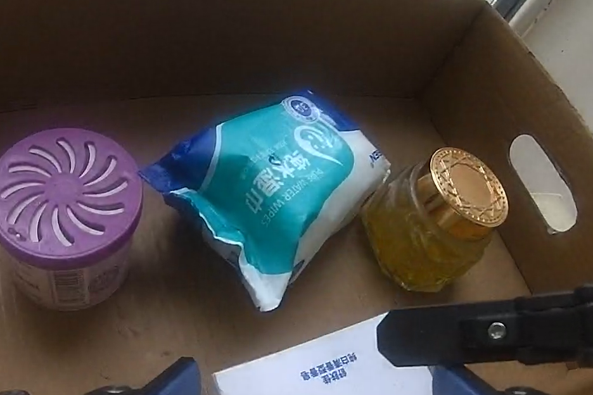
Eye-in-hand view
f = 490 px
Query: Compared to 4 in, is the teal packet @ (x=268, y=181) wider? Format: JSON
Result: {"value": false}
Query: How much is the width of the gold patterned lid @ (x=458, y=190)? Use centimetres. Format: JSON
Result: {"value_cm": 5.1}
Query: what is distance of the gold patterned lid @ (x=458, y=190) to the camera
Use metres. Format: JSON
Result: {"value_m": 0.257}
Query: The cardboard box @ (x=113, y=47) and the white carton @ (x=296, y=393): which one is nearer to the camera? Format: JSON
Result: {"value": "white carton"}
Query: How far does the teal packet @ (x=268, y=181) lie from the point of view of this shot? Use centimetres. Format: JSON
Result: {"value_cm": 20.6}
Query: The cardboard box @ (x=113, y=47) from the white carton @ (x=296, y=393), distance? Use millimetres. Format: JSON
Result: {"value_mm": 224}
